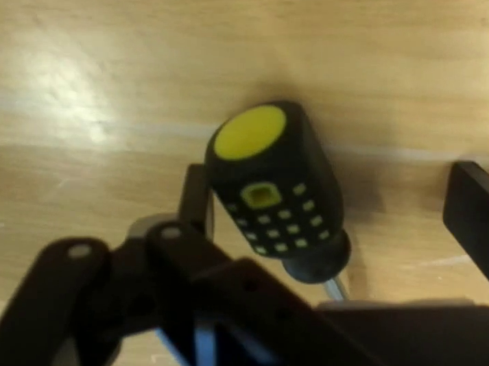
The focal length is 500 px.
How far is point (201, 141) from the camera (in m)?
0.171
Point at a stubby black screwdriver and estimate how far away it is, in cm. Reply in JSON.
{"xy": [273, 181], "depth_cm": 13.8}
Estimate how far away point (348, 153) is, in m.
0.164
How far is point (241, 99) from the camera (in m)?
0.160
